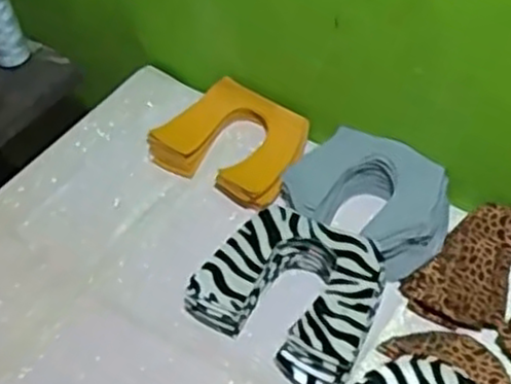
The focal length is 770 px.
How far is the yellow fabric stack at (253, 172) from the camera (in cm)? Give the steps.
Endpoints: (150, 130), (277, 196)
True span: about 15.9 cm
Span in pixels = sqrt((277 - 150)^2 + (196 - 130)^2) = 143 px
Depth = focal length * true span / span in pixels = 770 * 15.9 / 143 = 85.6 cm
